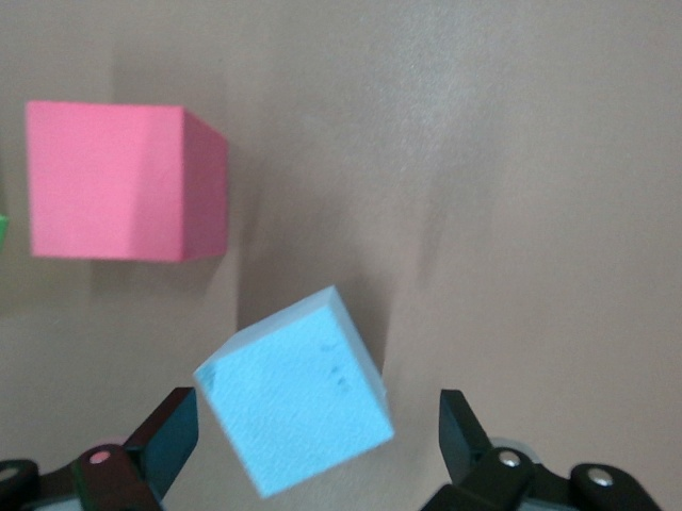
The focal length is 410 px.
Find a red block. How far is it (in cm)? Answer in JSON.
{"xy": [122, 181], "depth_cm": 15.8}
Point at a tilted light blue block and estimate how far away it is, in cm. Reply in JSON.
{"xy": [293, 404], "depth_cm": 15.8}
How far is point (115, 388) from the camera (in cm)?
22.7
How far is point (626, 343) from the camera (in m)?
0.22
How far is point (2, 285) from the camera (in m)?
0.22
